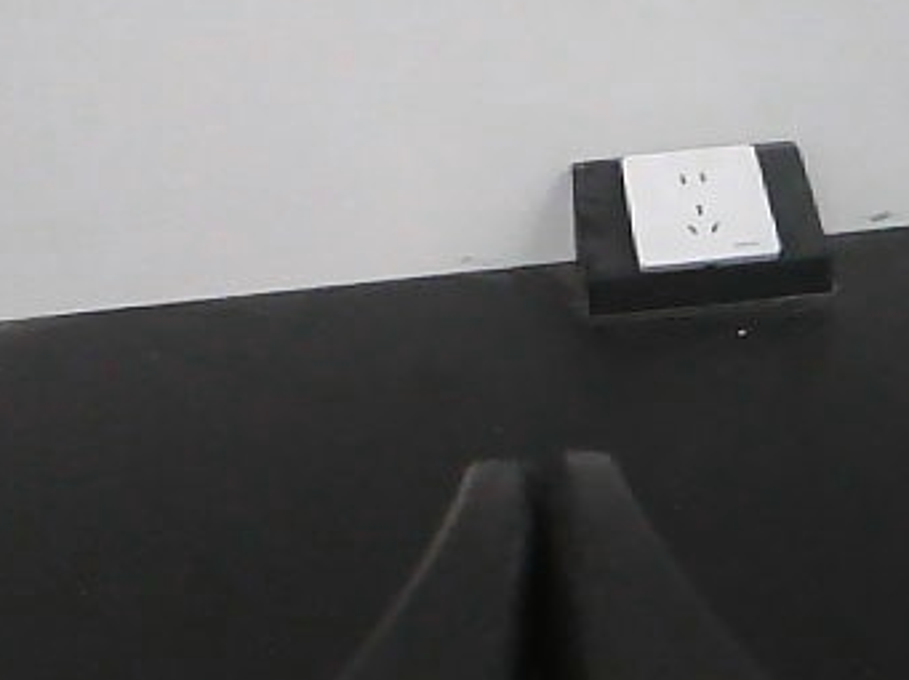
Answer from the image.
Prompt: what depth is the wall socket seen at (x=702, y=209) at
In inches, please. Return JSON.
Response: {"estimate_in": 31.5}

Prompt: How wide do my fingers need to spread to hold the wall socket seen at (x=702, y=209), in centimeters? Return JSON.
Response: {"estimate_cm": 8.7}

